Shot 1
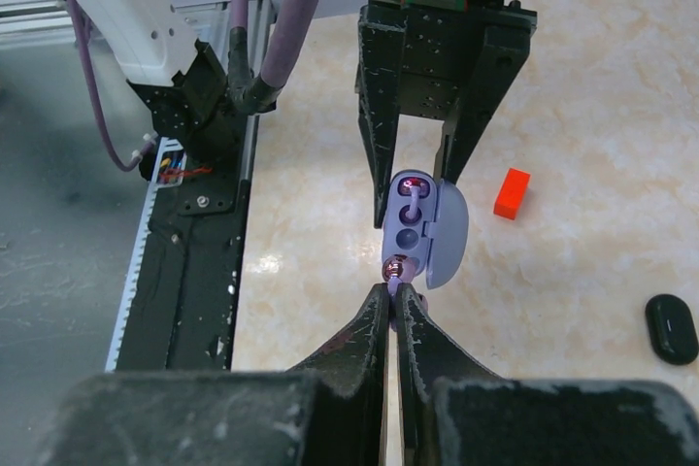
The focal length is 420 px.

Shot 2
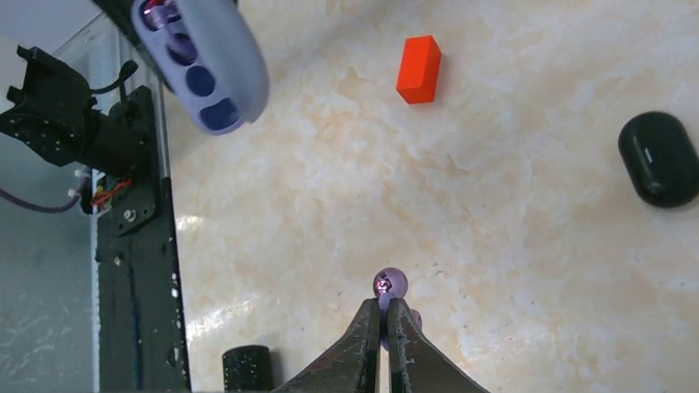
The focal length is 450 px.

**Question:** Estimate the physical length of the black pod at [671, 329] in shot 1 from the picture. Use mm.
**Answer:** The estimate for the length of the black pod at [671, 329] in shot 1 is 65 millimetres.

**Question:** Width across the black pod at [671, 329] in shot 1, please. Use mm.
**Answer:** For the black pod at [671, 329] in shot 1, the width is 39 millimetres.

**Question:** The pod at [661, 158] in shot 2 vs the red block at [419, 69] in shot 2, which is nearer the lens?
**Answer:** Out of the pod at [661, 158] in shot 2 and the red block at [419, 69] in shot 2, closest to the camera is the pod.

